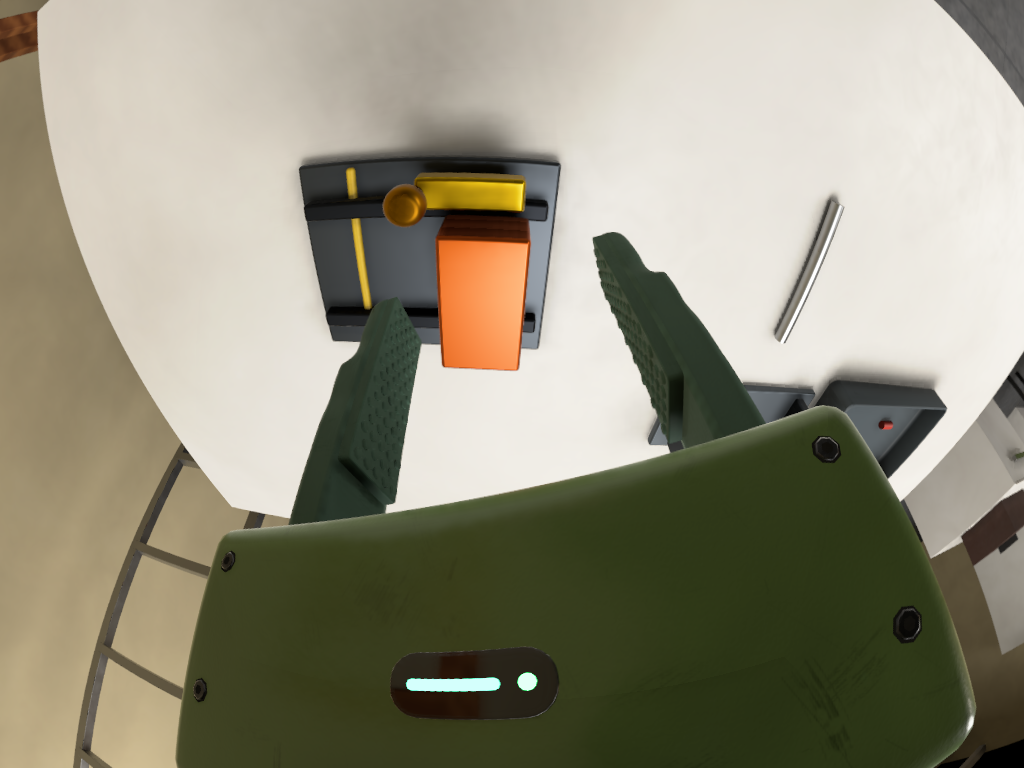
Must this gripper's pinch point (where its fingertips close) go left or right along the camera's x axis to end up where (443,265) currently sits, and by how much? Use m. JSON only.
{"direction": "left", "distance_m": 0.025}

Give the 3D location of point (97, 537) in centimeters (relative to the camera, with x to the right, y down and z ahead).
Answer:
(-103.6, 38.4, 56.7)

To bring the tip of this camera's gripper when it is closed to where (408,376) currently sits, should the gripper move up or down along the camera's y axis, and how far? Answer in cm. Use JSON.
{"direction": "down", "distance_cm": 3.4}

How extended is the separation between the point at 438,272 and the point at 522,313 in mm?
42

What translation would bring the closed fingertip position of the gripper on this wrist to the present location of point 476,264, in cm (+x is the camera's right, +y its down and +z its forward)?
(-1.1, -1.4, 2.3)

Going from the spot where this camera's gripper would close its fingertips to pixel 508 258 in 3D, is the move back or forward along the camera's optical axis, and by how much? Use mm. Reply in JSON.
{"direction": "forward", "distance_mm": 21}

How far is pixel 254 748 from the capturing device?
3.0cm

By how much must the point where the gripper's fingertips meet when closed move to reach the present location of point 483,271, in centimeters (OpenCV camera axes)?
(-0.8, -1.2, 2.5)

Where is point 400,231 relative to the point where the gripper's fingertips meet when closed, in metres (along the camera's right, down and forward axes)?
(-0.056, -0.047, 0.061)

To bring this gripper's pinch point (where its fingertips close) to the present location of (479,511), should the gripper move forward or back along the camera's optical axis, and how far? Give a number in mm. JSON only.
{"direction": "back", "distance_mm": 92}

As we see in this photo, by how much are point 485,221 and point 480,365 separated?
71 millimetres

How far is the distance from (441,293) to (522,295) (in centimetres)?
3.6

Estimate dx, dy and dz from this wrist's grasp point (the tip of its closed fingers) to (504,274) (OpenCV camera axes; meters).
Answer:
(0.001, -0.010, 0.026)

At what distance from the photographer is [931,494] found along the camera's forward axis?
118.6cm

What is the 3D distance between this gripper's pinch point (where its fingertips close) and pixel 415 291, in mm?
104

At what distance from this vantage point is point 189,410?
0.317 metres

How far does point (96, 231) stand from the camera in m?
0.180

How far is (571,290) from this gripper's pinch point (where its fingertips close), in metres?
0.106

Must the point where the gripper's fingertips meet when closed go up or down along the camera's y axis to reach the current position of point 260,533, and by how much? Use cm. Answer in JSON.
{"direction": "down", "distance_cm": 6.3}

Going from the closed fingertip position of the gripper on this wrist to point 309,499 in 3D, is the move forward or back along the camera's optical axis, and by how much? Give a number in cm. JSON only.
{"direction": "back", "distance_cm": 6.5}
